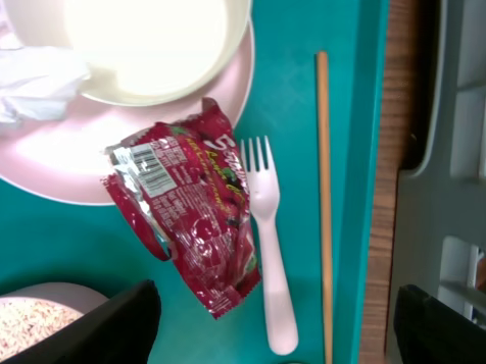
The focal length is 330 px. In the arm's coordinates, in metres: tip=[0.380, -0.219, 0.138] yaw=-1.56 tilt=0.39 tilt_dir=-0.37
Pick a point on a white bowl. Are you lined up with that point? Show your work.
White bowl: pixel (45, 20)
Going straight down, the gripper lands at: (251, 224)
Gap right in the picture ~ -0.112 m
Gap up in the picture ~ 0.111 m
Picture right, in the arm's axes = (cos(yaw), sin(yaw)) = (cos(-1.56), sin(-1.56)) = (0.011, -1.000)
Picture up, in the arm's axes = (-sin(yaw), cos(yaw)) = (1.000, 0.011)
Move = gap right * picture right + gap up * picture up = -0.112 * (0.011, -1.000) + 0.111 * (1.000, 0.011) = (0.110, 0.113) m
Goal = tip + move = (0.380, -0.219) + (0.110, 0.113) = (0.490, -0.106) m
Length of the move = sqrt(0.110**2 + 0.113**2) = 0.158 m
Lined up (within 0.02 m)? 0.158 >= 0.02, so no
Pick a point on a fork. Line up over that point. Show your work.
Fork: pixel (262, 178)
Going straight down, the gripper lands at: (251, 224)
Gap right in the picture ~ 0.010 m
Gap up in the picture ~ 0.023 m
Picture right, in the arm's axes = (cos(yaw), sin(yaw)) = (cos(-1.56), sin(-1.56)) = (0.011, -1.000)
Picture up, in the arm's axes = (-sin(yaw), cos(yaw)) = (1.000, 0.011)
Move = gap right * picture right + gap up * picture up = 0.010 * (0.011, -1.000) + 0.023 * (1.000, 0.011) = (0.023, -0.010) m
Goal = tip + move = (0.380, -0.219) + (0.023, -0.010) = (0.403, -0.229) m
Length of the move = sqrt(0.023**2 + (-0.010)**2) = 0.025 m
Already lined up (within 0.02 m)? 0.025 >= 0.02, so no
